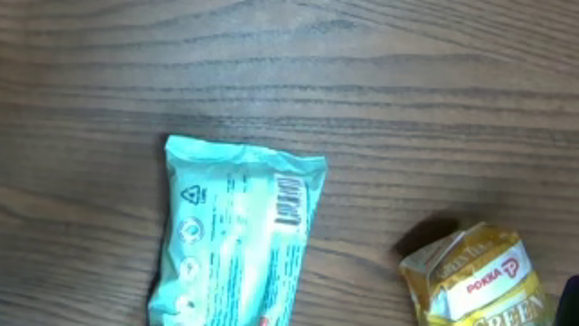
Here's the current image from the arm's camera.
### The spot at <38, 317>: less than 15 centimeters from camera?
no

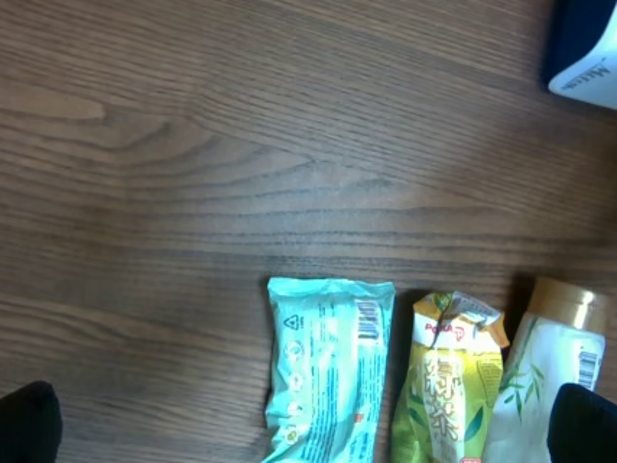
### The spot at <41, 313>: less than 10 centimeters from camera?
no

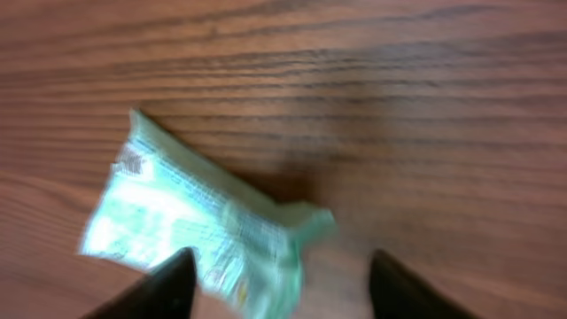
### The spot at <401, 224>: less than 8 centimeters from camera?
no

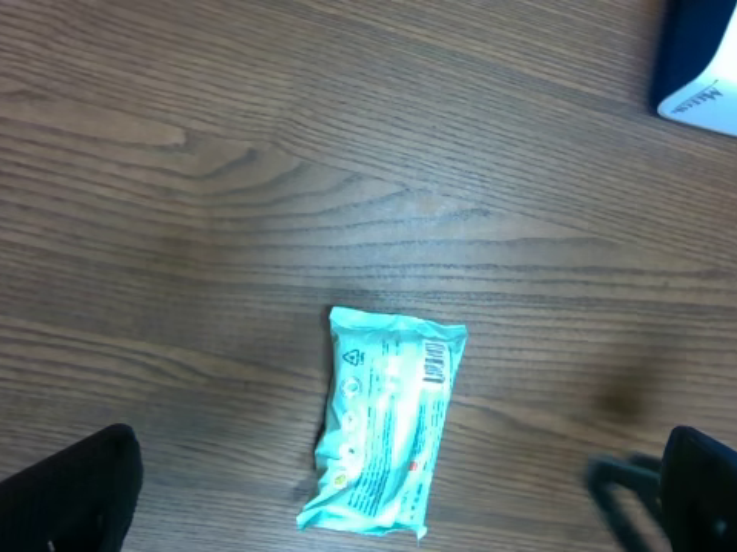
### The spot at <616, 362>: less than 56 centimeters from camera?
yes

